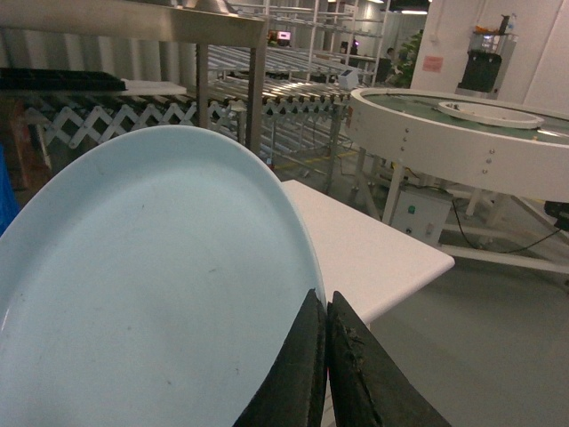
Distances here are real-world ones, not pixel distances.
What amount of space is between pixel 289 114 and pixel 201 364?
2263 mm

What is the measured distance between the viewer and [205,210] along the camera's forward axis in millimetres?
151

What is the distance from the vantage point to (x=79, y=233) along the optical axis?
0.173 metres

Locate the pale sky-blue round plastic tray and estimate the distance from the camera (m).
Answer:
(150,294), 0.150 m

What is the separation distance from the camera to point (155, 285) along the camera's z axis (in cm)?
15.1

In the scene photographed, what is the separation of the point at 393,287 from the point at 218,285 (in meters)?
0.518

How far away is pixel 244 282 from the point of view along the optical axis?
0.434 ft

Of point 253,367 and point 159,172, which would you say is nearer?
point 253,367

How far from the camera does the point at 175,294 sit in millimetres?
144

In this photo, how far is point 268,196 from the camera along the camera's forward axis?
13.5 centimetres

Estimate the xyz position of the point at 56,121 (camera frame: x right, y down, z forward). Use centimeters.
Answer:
(-93.2, -40.1, 142.5)

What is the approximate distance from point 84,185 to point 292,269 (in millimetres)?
115

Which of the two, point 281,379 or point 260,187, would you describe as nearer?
point 281,379

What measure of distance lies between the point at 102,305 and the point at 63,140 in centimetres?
159.6

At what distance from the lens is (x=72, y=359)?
0.499ft

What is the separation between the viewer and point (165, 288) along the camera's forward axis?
14.7 centimetres

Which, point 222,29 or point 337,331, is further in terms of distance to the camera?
point 222,29

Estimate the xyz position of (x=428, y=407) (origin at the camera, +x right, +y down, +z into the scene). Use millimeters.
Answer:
(25, 33, 63)
